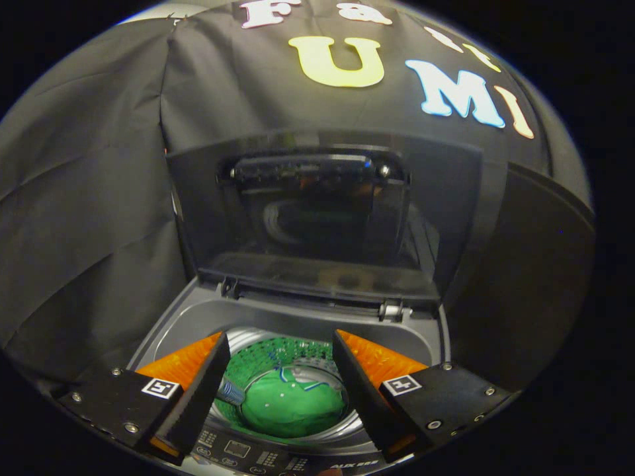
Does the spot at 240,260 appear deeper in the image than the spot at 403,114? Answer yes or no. no
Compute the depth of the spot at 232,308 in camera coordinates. approx. 28.5 centimetres
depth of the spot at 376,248 approx. 25.1 centimetres
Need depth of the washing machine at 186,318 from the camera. approx. 25.8 centimetres
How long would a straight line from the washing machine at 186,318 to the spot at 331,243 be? approx. 24.5 centimetres
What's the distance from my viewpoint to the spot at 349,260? approx. 26.7 centimetres
